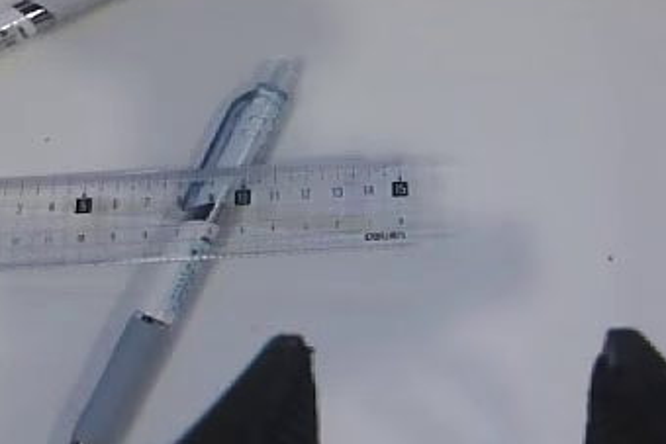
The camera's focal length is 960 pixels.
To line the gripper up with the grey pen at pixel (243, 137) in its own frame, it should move 2 inches left and 2 inches down.
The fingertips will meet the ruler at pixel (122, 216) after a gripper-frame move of 4 inches left, 3 inches down and 7 inches forward.
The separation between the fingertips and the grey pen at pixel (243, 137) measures 8 inches.
